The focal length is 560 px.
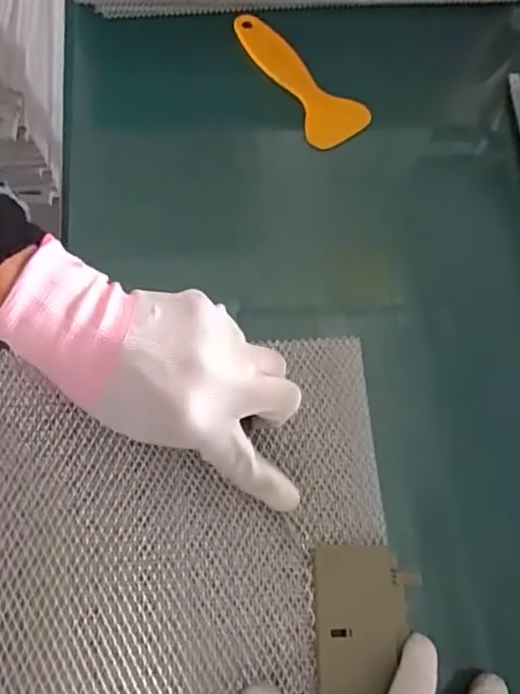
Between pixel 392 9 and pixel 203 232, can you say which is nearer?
pixel 392 9

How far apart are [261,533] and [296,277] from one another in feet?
1.392

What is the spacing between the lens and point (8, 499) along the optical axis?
0.298m

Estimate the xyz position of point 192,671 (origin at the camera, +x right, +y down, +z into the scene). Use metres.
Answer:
(-0.034, 0.163, 0.274)

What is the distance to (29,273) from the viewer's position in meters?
0.271

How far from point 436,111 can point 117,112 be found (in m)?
0.290

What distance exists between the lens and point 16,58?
0.616m

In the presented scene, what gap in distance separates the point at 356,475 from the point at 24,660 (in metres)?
0.198

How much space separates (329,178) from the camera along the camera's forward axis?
597mm

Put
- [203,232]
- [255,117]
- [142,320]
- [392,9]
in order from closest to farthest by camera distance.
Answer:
[142,320] < [392,9] < [255,117] < [203,232]

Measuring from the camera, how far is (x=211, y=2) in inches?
16.79

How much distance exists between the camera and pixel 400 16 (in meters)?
0.462

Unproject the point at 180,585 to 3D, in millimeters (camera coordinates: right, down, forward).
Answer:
(-42, 125, 289)

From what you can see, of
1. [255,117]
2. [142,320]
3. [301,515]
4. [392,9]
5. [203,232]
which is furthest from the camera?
[203,232]

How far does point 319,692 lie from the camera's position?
275 millimetres

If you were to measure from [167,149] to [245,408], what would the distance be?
1.188 feet

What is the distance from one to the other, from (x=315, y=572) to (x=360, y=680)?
0.179ft

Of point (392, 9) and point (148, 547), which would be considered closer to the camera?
point (148, 547)

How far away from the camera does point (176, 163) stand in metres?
0.568

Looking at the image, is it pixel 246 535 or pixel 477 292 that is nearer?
pixel 246 535

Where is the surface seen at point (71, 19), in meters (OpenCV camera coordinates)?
(-0.143, -0.246, 0.433)

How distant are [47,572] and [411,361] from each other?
51.6cm

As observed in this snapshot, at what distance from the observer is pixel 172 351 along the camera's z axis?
10.67 inches
